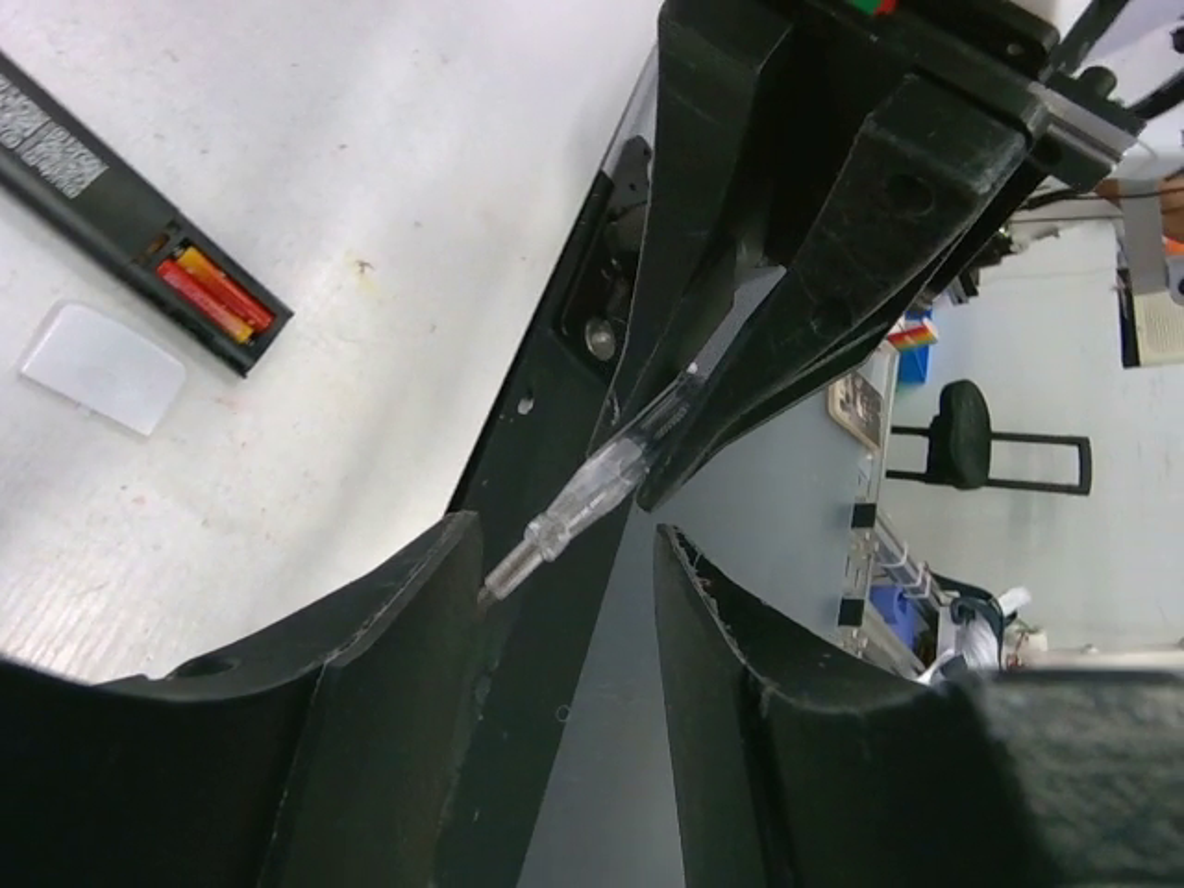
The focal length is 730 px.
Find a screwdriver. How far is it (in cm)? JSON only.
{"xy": [602, 491], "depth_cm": 17.5}
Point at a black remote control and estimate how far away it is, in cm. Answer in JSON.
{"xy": [111, 204], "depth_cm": 27.1}
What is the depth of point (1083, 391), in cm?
238.1
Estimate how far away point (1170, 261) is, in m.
0.703
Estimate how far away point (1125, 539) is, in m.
2.105
